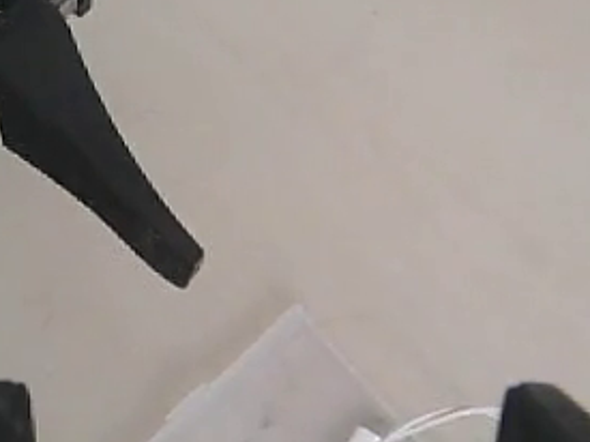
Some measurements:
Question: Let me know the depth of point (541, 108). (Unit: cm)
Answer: 42.3 cm.

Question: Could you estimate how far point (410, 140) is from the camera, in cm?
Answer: 44.5 cm from the camera.

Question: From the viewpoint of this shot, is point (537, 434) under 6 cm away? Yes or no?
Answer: no

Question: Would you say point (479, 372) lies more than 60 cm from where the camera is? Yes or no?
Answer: no

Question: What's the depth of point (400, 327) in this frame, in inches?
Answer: Roughly 15.5 in from the viewpoint.

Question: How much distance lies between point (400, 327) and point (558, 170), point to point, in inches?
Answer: Around 3.3 in, point to point.

